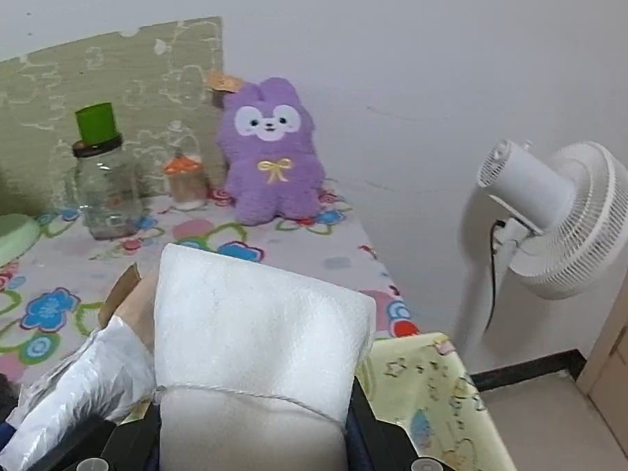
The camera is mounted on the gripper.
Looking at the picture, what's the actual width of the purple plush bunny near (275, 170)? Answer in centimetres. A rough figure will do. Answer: 12
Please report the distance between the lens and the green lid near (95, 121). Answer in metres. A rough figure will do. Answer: 0.49
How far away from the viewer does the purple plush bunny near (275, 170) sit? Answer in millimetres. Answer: 549
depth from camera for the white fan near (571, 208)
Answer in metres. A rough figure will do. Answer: 0.53
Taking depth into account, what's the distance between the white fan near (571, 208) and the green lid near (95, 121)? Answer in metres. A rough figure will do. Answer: 0.71
